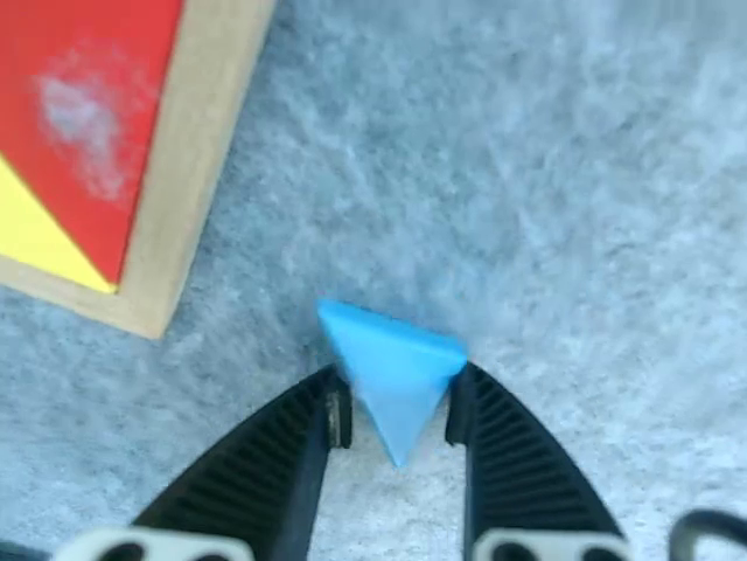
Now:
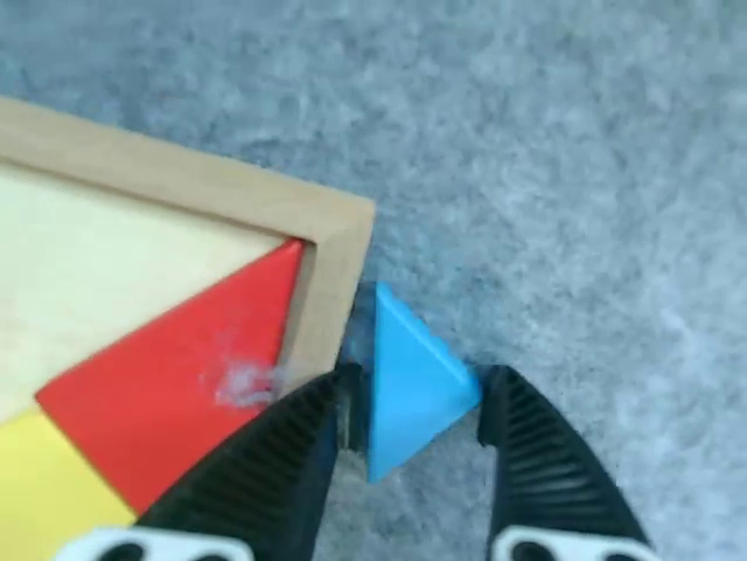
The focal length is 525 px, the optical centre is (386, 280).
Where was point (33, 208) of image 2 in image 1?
out of view
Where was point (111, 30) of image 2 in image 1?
out of view
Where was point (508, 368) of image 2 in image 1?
on the gripper
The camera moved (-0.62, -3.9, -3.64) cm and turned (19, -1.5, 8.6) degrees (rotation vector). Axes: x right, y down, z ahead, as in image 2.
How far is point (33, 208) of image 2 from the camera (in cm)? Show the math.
Same point in image 1: out of view, so can't triangulate
Depth ≈ 10.7 cm
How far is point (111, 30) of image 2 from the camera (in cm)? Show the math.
Same point in image 1: out of view, so can't triangulate
Depth ≈ 9.8 cm
